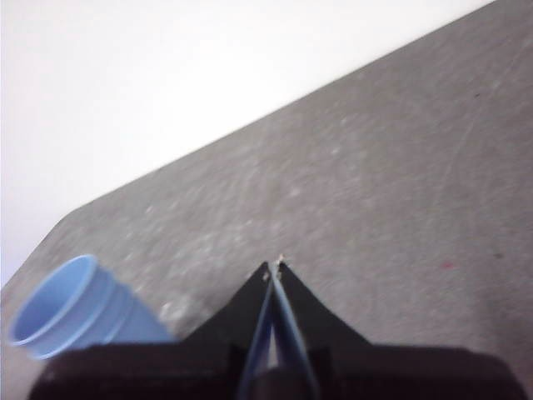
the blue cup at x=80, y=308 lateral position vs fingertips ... left 13.8 cm
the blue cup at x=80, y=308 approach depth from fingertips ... 11.0 cm
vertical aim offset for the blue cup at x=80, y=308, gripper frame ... down 10.0 cm
